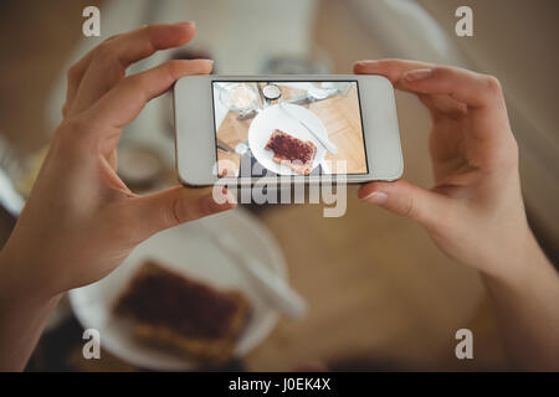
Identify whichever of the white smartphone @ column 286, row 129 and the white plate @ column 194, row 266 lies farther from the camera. The white plate.
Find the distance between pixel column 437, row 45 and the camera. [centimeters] 52 cm.
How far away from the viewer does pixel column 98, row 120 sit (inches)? 14 in.
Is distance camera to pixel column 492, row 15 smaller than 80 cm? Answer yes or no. Yes.
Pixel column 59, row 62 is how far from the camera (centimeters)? 56 cm.
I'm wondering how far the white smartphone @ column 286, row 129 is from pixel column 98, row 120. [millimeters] 112 mm.
